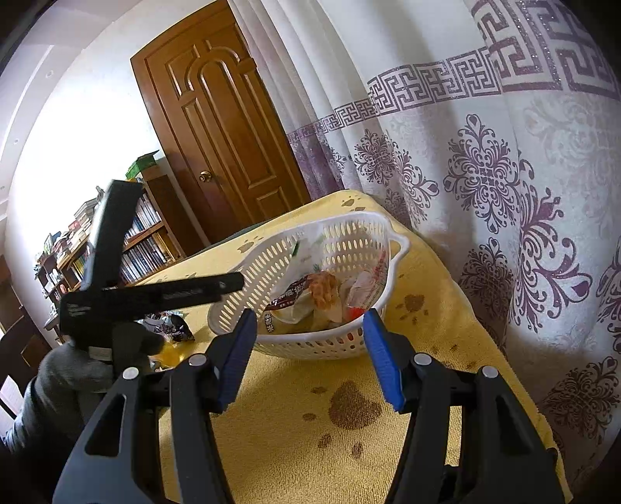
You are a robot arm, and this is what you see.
dist the spot at pixel 398,228 to the spot at pixel 314,355 (mm)? A rough figure will do. Reply in plain English.
Answer:
As the crow flies, the spot at pixel 398,228 to the spot at pixel 314,355 is 236 mm.
Which is farther away in this picture, the spot at pixel 256,217 or the spot at pixel 253,132? Reply in plain English.
Answer:
As for the spot at pixel 256,217 and the spot at pixel 253,132, the farther away is the spot at pixel 256,217.
Between the spot at pixel 398,228 and the spot at pixel 306,228, which is at greater depth? Reply in plain English.
Answer:
Between the spot at pixel 398,228 and the spot at pixel 306,228, the greater distance from the camera belongs to the spot at pixel 398,228.
